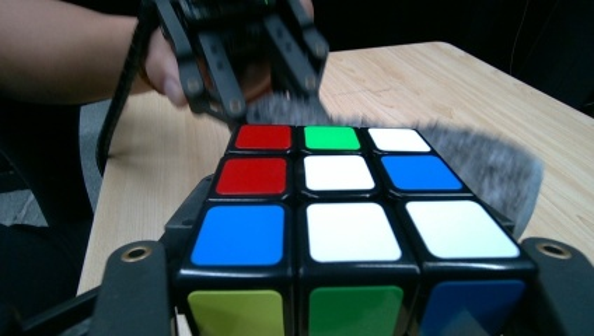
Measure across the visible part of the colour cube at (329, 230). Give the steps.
Real size ~ 6.7 cm
Endpoints: (195, 230), (505, 230)
Apparent size = 505 - 195 = 310 px
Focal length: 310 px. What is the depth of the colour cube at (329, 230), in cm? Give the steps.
Distance from the camera = focal length * real size / apparent size = 310 * 6.7 / 310 = 6.7 cm
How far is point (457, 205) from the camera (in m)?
0.071
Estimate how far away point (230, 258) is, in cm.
6.0
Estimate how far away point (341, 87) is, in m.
0.454
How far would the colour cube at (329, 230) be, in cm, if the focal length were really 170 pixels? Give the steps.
Distance from the camera = focal length * real size / apparent size = 170 * 6.7 / 310 = 3.7 cm
